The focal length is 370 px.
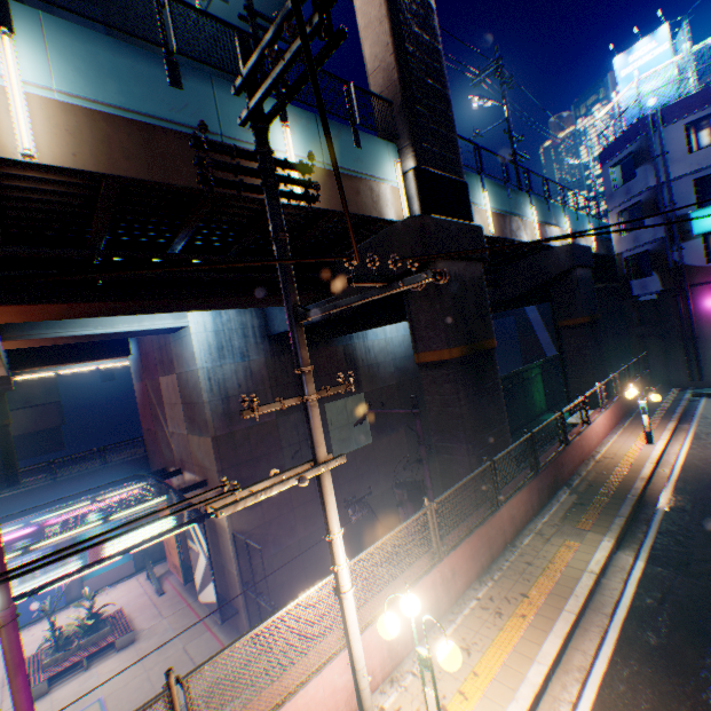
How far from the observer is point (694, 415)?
677 inches

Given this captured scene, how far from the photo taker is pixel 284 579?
17.1 meters

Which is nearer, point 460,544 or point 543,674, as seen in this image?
point 543,674

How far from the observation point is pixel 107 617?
17411 millimetres

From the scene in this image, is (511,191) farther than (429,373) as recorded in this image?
Yes

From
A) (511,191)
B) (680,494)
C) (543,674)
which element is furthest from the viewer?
(511,191)

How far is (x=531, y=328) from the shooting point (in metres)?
53.9

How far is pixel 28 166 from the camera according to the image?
18.6ft

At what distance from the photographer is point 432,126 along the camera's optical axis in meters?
12.2

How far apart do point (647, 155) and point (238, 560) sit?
30327mm

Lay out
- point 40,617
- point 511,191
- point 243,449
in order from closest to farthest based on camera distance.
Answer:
1. point 243,449
2. point 511,191
3. point 40,617

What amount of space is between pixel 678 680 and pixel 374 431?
1695 centimetres

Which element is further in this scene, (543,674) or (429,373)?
(429,373)

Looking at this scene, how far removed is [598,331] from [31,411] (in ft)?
162

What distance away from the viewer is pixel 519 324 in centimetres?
5515

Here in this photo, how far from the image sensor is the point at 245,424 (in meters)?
16.7

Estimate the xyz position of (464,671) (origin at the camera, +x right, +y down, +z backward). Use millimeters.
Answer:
(1801, 5257, -6107)

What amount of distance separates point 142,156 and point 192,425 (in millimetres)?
13062

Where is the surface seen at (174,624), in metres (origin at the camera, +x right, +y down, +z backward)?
(-8.83, 13.11, -17.71)

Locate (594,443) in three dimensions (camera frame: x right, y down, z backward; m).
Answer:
(9.50, 3.51, -14.68)

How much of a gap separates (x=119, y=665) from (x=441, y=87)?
2648cm

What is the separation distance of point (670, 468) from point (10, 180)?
62.0 ft

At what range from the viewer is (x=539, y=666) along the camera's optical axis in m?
5.96
